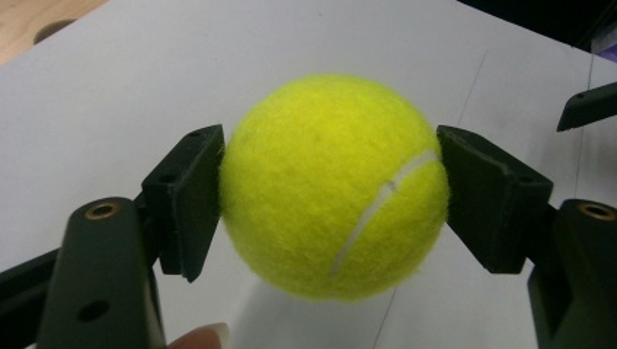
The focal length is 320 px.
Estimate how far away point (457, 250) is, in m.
0.193
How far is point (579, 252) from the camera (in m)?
0.060
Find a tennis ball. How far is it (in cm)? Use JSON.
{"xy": [335, 182], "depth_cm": 7.8}
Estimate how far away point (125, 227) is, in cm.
6.8
